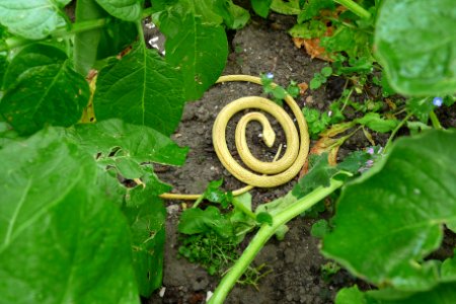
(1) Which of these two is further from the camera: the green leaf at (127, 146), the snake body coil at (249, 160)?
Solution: the snake body coil
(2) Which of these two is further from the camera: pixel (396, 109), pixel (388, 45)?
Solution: pixel (396, 109)
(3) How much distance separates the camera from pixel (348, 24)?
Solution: 97.1cm
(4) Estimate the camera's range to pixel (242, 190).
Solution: 94.2cm
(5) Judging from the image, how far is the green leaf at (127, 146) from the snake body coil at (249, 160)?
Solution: 29.4cm
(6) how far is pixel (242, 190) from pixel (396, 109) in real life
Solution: 21.3cm
